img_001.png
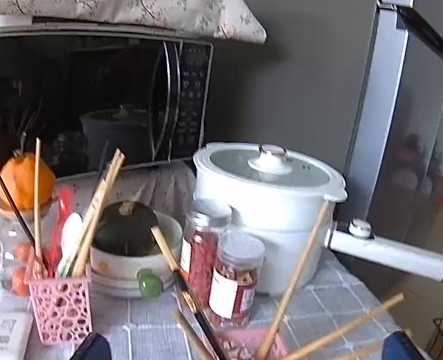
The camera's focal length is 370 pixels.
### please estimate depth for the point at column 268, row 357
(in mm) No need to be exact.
323 mm

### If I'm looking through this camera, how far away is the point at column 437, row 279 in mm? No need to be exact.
486 mm

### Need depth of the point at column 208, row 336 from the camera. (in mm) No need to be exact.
298 mm

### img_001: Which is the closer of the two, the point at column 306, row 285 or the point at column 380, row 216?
the point at column 306, row 285

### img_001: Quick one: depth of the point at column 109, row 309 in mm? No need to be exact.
457 mm

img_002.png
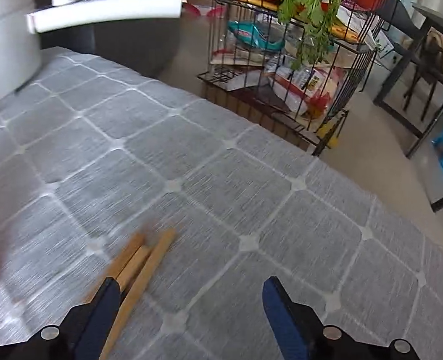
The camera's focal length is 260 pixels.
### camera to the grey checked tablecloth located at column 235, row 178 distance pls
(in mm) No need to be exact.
205 mm

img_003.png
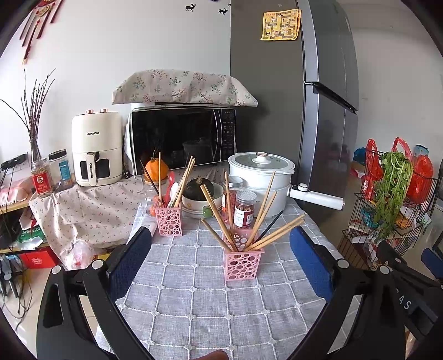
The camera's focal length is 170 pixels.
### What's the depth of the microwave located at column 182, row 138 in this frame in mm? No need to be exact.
644 mm

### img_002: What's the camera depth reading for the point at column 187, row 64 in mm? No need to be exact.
1120 mm

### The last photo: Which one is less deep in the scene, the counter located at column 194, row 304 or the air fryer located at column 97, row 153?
the counter

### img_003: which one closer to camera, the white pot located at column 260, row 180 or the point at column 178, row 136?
the white pot located at column 260, row 180

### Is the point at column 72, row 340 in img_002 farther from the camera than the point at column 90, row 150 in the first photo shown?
no

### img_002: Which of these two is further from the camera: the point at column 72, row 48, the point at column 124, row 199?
the point at column 72, row 48

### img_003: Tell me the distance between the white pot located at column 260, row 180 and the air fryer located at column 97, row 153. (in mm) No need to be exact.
589 mm

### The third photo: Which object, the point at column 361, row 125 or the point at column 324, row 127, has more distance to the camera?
the point at column 361, row 125

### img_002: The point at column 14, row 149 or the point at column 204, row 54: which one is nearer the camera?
the point at column 14, row 149

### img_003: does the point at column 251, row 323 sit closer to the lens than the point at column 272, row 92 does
yes

